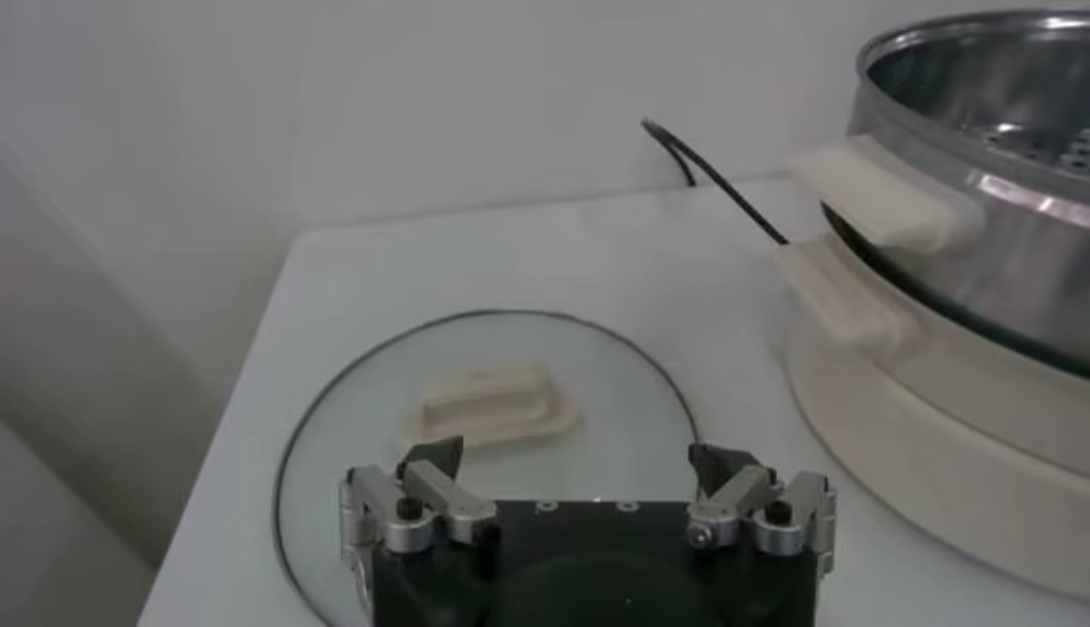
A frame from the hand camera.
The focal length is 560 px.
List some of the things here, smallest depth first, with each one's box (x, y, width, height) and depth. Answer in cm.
- glass pot lid: [272, 310, 425, 317], 37.4 cm
- metal steamer pot: [826, 10, 264, 367], 37.5 cm
- black power cord: [642, 118, 147, 127], 48.3 cm

